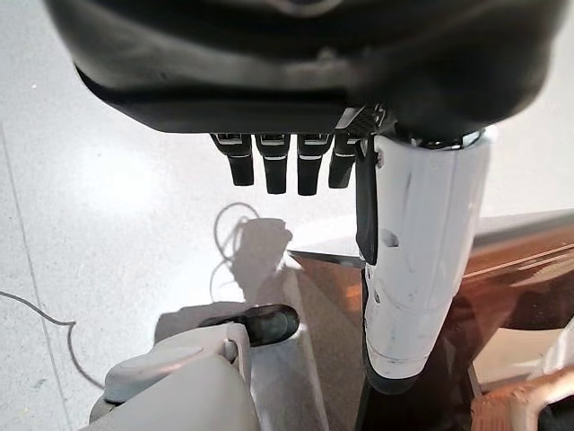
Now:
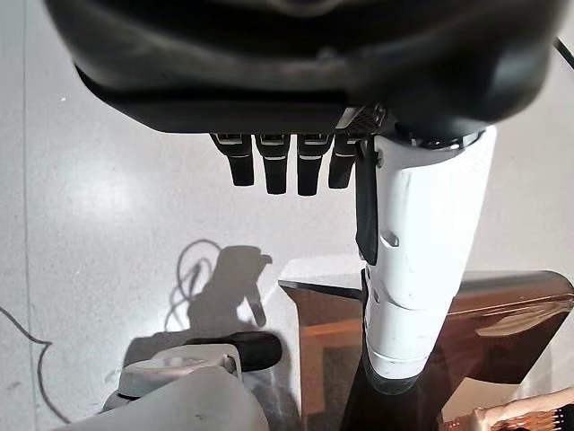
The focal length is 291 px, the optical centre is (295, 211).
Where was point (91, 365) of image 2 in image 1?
[110, 354]
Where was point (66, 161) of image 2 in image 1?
[50, 153]
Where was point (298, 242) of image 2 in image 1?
[304, 209]
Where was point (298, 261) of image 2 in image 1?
[306, 229]
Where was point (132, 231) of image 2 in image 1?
[129, 218]
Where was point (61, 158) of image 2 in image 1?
[44, 151]
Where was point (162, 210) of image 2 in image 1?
[157, 192]
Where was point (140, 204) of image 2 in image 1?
[133, 189]
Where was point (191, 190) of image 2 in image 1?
[184, 168]
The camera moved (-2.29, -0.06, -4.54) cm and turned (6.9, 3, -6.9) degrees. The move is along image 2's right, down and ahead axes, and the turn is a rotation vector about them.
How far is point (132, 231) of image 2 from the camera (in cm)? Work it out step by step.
In image 1: (129, 218)
Lens distortion: small
Without the rotation = (129, 218) rotated by (-6.9, -3, 6.9) degrees = (105, 232)
Parallax in x = 105 - 132 = -27 px
Pixels from centre = 105 - 295 = -190 px
Depth = (focal length × move right - pixels from centre × move ahead) / parallax = (291 × (-2.29) - (-190) × (-4.54)) / (-27) = (-666.39 - 862.6) / (-27) = -1528.99 / (-27) = 56.6 cm
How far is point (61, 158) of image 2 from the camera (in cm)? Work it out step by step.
In image 1: (44, 151)
Lens distortion: small
Without the rotation = (44, 151) rotated by (-6.9, -3, 6.9) degrees = (30, 154)
Parallax in x = 30 - 61 = -31 px
Pixels from centre = 30 - 295 = -265 px
Depth = (focal length × move right - pixels from centre × move ahead) / parallax = (291 × (-2.29) - (-265) × (-4.54)) / (-31) = (-666.39 - 1203.1) / (-31) = -1869.49 / (-31) = 60.3 cm
